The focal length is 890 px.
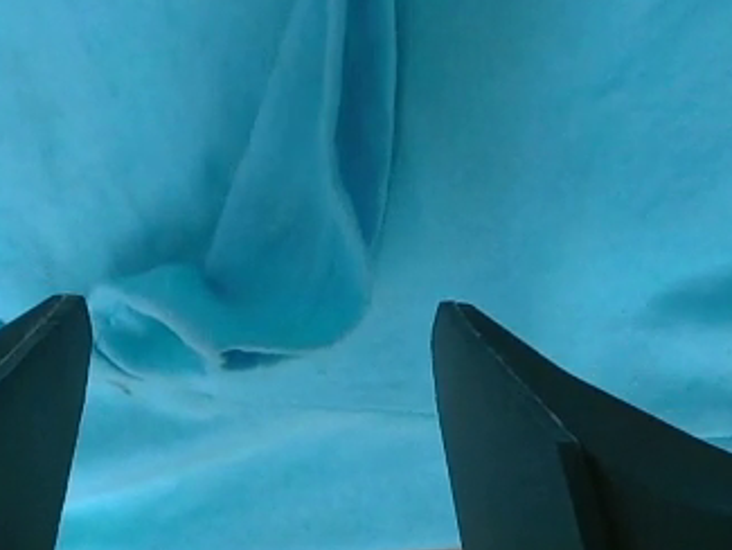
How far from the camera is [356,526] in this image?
23.5 cm

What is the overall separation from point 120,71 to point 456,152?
0.08 metres

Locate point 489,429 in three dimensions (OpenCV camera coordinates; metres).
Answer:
(0.015, 0.019, 0.115)

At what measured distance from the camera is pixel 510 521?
0.11 m

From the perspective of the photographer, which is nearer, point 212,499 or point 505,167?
point 505,167

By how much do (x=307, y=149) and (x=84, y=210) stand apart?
0.06 meters

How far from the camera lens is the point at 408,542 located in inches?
9.20

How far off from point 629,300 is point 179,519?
13.8cm

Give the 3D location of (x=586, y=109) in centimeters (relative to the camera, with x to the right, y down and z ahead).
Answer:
(4.2, -3.2, 17.3)

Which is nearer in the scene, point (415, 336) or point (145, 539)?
point (415, 336)

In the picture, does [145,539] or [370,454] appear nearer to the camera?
[370,454]

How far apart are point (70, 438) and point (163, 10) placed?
95 millimetres

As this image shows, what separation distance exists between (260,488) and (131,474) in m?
0.04

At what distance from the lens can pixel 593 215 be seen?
18.3 centimetres

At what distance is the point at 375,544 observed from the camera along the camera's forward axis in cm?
23.7

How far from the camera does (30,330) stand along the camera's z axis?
12.0cm

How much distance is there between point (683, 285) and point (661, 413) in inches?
1.21

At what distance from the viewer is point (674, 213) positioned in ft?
0.59

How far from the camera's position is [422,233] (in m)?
0.19

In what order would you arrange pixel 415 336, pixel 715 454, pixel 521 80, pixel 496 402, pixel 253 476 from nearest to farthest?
pixel 715 454
pixel 496 402
pixel 521 80
pixel 415 336
pixel 253 476

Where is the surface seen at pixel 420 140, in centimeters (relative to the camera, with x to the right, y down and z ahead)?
(1.1, -2.8, 18.3)

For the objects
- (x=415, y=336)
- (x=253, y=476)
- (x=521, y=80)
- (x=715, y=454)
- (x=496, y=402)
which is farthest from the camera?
(x=253, y=476)

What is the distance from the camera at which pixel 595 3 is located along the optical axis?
164 mm
